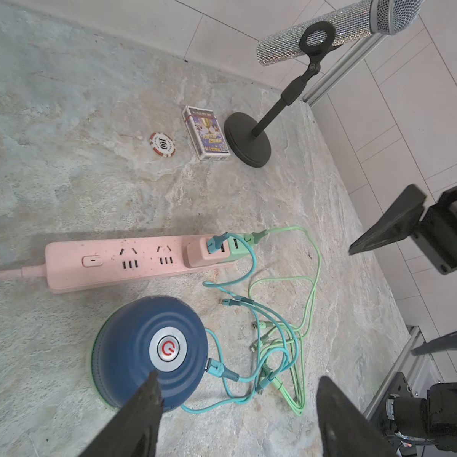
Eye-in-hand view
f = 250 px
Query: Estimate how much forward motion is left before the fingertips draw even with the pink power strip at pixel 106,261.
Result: 16.3 cm
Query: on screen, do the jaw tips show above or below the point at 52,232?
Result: below
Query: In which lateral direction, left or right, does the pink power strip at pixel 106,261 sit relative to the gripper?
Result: left
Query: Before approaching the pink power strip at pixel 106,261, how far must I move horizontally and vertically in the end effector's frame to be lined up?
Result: 13.7 cm left / 4.9 cm down
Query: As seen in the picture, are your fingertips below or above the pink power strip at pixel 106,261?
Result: below
